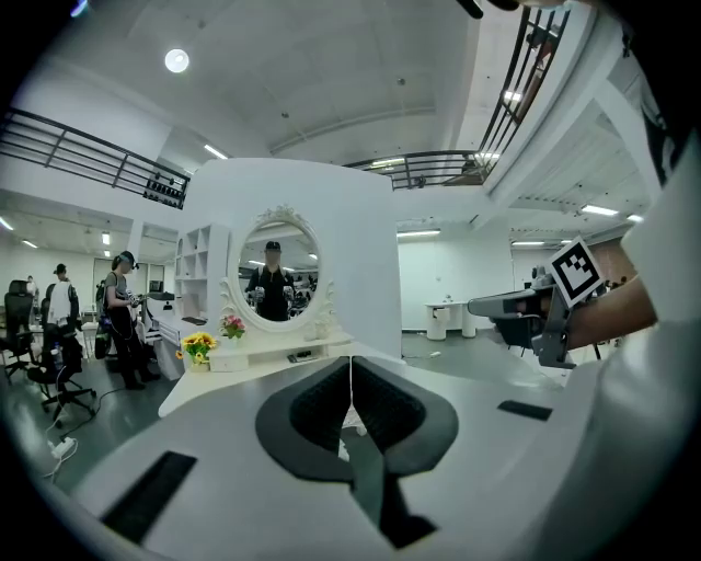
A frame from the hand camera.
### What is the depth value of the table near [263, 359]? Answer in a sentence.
That's 2.3 ft.

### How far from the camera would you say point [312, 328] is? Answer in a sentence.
The depth is 3.0 ft.

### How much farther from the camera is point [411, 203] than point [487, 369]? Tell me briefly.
Close to 4.1 ft.

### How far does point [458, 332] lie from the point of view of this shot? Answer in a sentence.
That's 11.4 ft.

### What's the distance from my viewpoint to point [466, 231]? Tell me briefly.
Close to 11.5 ft.

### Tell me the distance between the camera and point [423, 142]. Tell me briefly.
About 13.2 ft from the camera.

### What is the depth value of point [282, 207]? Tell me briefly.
Close to 2.8 ft.

